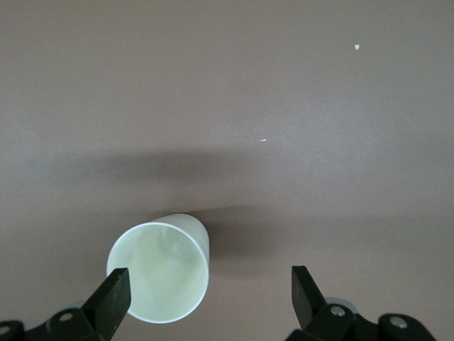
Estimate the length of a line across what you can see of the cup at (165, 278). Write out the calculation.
Real span ~ 8.8 cm
Edge pixels: (147, 222), (178, 319)
Span in the image = sqrt((178 - 147)**2 + (319 - 222)**2) = 102 px
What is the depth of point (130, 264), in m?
0.228
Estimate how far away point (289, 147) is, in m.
0.271
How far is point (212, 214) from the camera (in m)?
0.279
